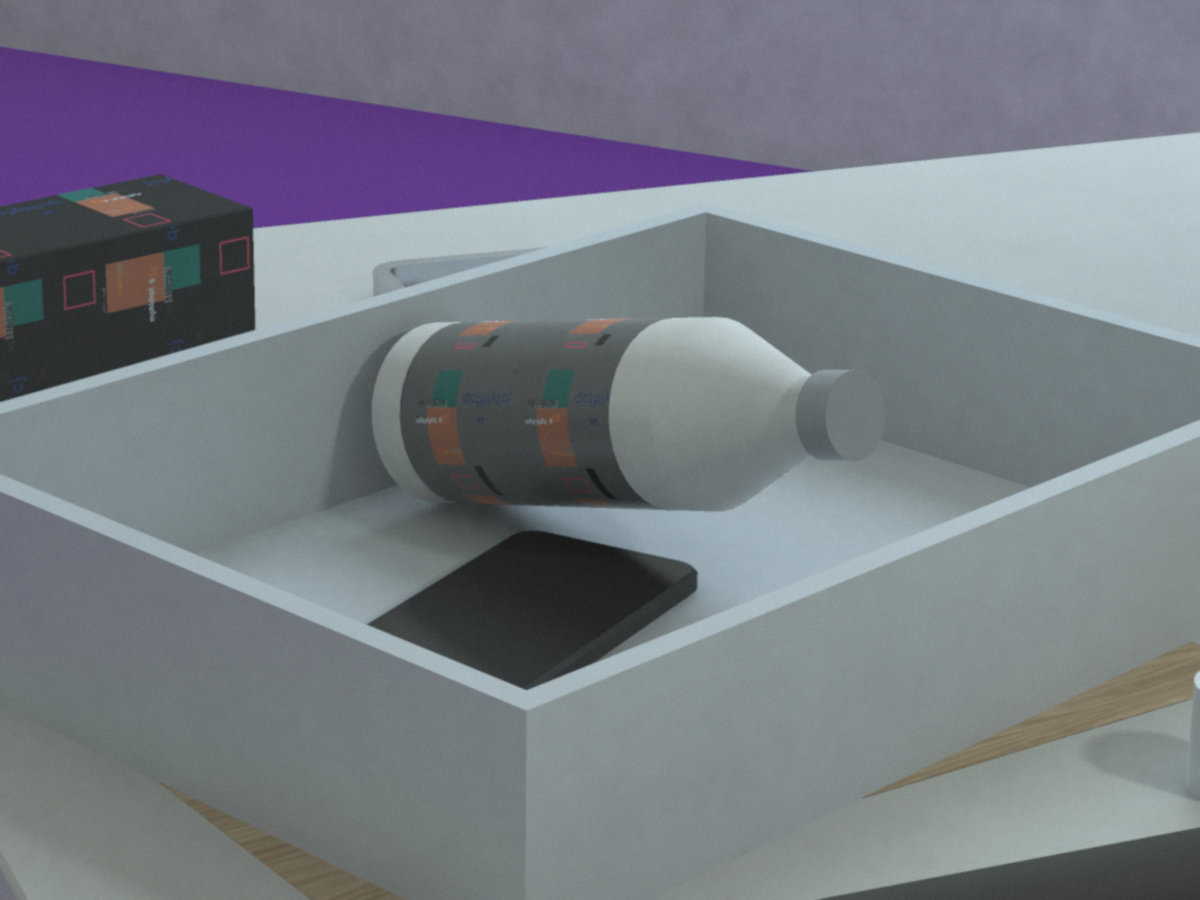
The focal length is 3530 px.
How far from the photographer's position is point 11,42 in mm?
5064

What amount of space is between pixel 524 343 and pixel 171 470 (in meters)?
0.13

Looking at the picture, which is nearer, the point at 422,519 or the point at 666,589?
the point at 666,589

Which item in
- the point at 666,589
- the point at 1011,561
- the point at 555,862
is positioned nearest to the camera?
the point at 555,862

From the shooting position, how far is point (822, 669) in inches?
41.02

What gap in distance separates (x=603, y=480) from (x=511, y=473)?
0.143 ft

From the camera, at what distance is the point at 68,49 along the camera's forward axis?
5018 millimetres

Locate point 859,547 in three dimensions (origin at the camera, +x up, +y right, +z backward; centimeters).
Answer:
(-3.5, 9.3, -126.0)

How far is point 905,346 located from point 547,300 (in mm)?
138

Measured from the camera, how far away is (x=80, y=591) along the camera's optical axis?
1.08 meters

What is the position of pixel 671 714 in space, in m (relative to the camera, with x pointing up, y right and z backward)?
(-0.075, 0.020, -0.995)

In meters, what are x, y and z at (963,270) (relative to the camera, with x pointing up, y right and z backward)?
(0.081, 0.164, -1.589)

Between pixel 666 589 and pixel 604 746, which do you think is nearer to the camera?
pixel 604 746

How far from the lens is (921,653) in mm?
1077

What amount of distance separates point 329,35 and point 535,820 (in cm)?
390.6

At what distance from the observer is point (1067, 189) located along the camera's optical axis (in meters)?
1.72

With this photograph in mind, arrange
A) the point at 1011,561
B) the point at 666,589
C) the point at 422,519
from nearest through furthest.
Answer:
the point at 1011,561 → the point at 666,589 → the point at 422,519

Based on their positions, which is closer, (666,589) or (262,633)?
(262,633)

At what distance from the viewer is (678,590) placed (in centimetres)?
120.3

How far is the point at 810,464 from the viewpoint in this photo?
52.77 inches

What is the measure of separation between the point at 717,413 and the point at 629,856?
213mm

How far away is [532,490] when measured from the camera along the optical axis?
1.23 meters

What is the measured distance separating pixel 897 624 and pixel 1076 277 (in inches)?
21.55
